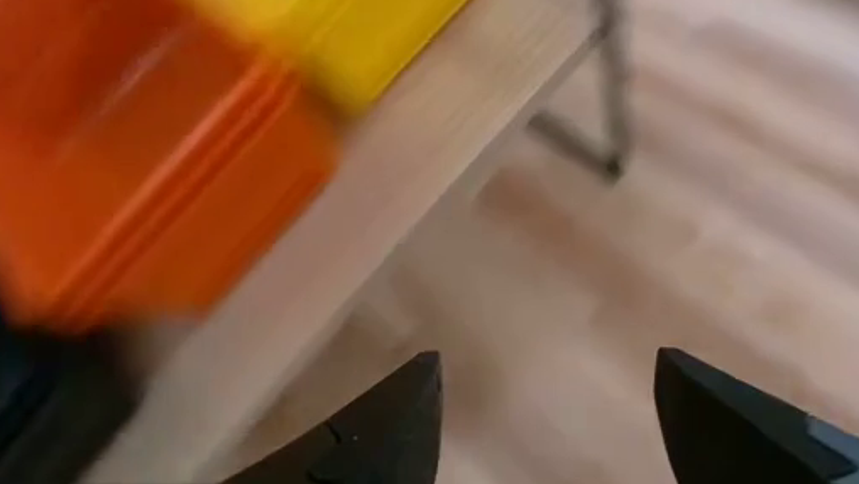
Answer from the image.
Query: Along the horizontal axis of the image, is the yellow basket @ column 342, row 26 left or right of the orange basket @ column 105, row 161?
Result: right
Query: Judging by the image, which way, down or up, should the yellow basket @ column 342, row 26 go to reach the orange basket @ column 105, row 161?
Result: down
